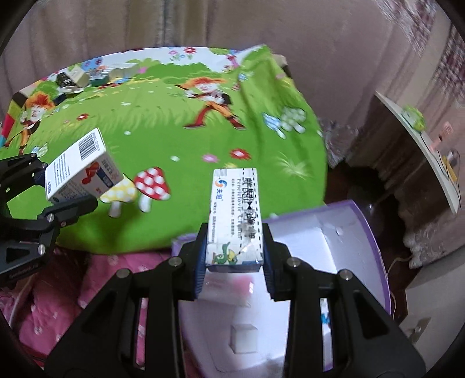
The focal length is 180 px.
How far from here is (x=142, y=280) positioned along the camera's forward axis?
6.7cm

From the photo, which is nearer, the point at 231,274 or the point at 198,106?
the point at 231,274

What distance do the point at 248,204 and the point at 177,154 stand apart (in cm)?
19.9

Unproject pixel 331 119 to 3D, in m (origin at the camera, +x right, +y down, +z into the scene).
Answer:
(0.469, -0.306, 0.741)

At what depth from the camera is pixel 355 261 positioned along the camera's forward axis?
26.2 centimetres

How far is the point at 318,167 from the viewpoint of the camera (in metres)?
0.295

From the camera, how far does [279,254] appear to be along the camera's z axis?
0.086m

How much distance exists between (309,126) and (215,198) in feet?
0.909

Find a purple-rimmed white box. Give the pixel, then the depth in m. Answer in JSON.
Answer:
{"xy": [349, 247], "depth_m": 0.282}

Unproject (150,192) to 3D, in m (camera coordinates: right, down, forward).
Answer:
(-0.118, 0.016, 0.230)

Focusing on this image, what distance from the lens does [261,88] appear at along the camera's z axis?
392 mm

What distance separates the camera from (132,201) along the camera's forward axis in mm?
217

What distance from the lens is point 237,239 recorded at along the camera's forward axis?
0.099 meters

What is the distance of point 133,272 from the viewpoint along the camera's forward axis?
0.197 m

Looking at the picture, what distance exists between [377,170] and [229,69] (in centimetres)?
146.8

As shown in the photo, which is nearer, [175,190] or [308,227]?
[175,190]

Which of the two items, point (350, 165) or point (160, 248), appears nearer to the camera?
point (160, 248)

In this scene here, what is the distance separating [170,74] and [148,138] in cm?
31.3
